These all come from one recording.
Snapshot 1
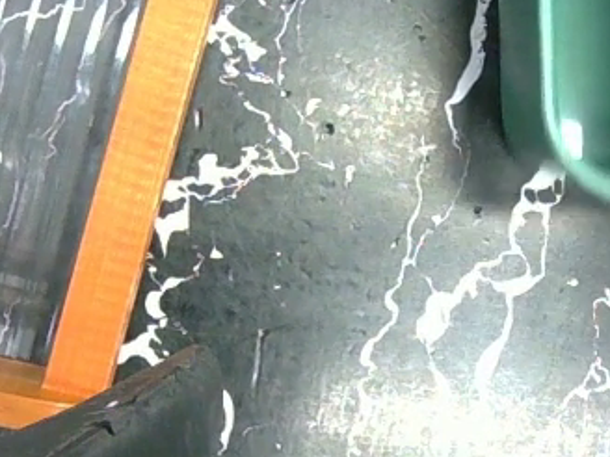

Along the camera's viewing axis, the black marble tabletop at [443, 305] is 309 mm out.
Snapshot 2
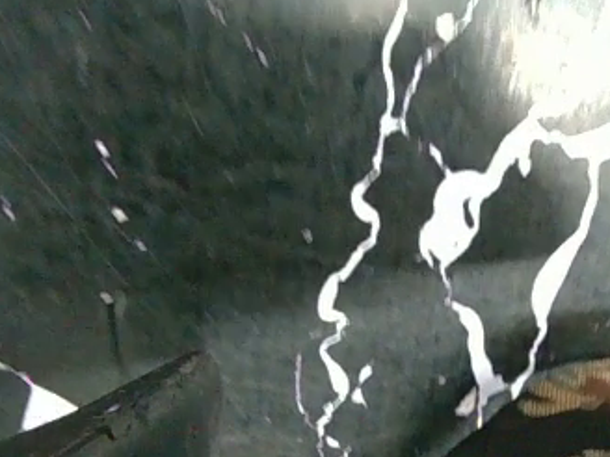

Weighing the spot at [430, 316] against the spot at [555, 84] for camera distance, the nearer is the spot at [555, 84].
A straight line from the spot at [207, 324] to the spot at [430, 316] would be 45 mm long.
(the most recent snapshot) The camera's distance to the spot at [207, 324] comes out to 162 mm.
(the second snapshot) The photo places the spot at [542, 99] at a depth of 146 mm.
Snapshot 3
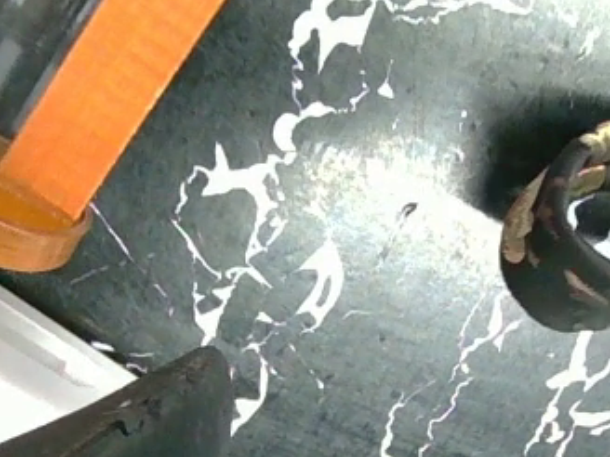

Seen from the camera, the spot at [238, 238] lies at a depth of 232 mm.
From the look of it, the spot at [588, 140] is 208 mm from the camera.
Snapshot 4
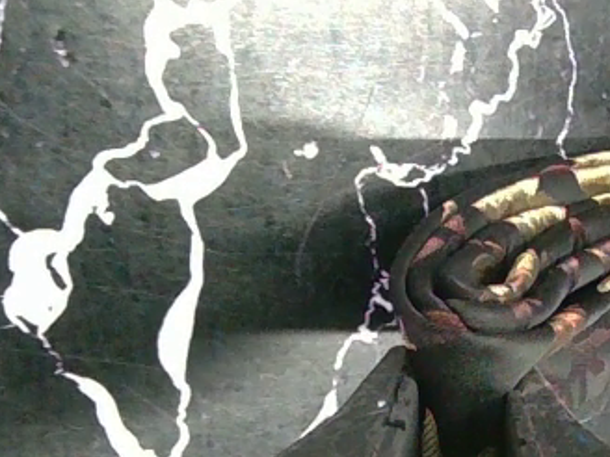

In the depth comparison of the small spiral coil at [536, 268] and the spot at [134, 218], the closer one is the small spiral coil at [536, 268].
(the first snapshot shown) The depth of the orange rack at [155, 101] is 282 mm.
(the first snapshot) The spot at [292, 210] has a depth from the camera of 307 mm.
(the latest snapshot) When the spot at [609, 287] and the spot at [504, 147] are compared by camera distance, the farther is the spot at [504, 147].
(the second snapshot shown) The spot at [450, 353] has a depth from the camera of 173 mm.
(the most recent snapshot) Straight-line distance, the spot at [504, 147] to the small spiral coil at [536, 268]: 51 mm.
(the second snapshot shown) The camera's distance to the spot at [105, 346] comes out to 162 mm.
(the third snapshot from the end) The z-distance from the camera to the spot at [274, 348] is 167 mm.
